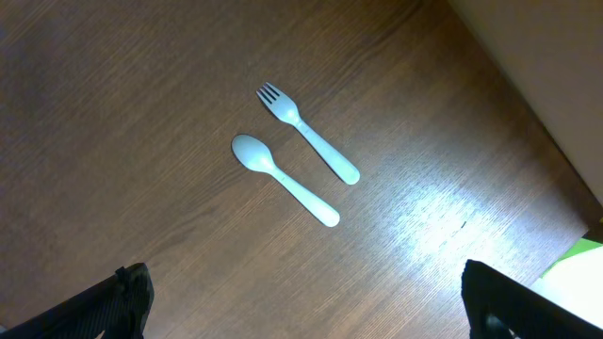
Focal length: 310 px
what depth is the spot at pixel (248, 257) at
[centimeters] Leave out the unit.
37.3
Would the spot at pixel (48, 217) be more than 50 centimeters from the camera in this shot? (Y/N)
N
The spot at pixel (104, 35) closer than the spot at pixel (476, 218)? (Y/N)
Y
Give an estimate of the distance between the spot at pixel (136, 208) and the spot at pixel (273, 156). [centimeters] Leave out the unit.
17.0
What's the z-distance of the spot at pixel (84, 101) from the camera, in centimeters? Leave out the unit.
33.5
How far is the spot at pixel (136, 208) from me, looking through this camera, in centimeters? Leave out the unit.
35.3
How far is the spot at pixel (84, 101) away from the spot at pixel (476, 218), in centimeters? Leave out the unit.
49.9
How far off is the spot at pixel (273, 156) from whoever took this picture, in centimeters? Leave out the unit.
36.4
